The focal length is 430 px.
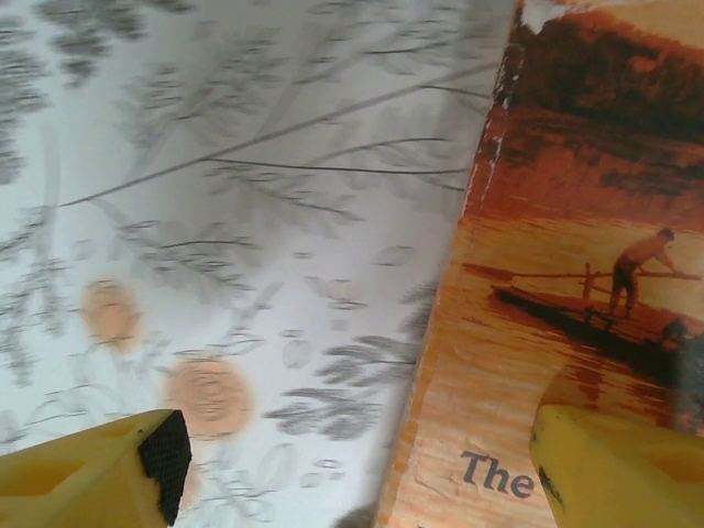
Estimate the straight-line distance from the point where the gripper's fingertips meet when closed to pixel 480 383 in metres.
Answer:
0.031

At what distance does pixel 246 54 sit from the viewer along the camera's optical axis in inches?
3.99

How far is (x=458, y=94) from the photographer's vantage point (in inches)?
3.72

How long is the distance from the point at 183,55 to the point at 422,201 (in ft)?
0.226

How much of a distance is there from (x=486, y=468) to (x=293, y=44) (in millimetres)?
113

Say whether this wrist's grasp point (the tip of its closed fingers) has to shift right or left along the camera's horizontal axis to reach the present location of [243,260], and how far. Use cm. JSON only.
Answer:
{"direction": "left", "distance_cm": 3.1}

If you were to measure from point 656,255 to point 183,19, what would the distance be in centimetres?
12.0

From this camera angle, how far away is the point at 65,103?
0.114 m

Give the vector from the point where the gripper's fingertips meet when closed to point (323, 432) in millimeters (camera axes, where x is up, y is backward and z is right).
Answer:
(-14, -31, -10)

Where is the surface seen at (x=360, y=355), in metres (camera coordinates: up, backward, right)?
(-0.025, -0.116, 0.001)

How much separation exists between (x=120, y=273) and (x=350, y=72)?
86mm

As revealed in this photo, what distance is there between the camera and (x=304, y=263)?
11.2cm

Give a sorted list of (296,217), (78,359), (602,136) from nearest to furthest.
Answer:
1. (602,136)
2. (296,217)
3. (78,359)

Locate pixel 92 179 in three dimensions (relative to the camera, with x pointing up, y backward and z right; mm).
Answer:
(23, -118, -73)

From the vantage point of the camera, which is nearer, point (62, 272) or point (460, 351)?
point (460, 351)

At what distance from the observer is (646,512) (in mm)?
59

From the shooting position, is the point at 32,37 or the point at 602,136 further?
the point at 32,37

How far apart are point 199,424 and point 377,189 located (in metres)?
0.092

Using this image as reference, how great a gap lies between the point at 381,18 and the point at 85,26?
0.076m

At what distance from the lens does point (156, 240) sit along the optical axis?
4.70 inches

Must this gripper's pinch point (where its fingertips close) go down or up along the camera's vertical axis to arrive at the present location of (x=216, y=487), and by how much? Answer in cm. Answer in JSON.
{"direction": "down", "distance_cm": 3.7}

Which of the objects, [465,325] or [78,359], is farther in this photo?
[78,359]

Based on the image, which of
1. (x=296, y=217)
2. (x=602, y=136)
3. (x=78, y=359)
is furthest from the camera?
(x=78, y=359)

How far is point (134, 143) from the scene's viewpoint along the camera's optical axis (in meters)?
0.113

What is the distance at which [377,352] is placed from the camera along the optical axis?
0.115m

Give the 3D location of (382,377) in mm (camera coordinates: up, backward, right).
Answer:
(-31, -116, 7)

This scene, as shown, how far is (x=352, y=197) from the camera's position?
105 millimetres
